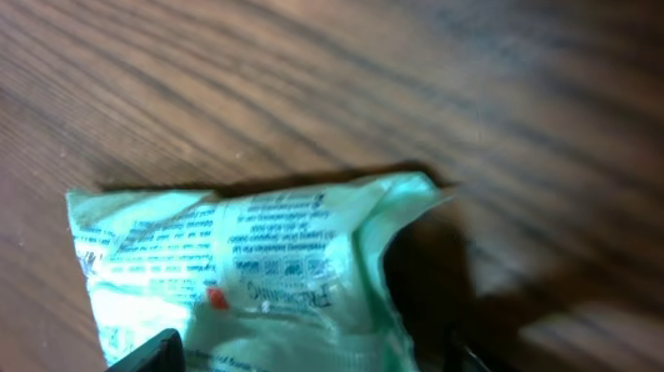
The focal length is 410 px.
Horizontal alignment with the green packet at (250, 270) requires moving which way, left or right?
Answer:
left
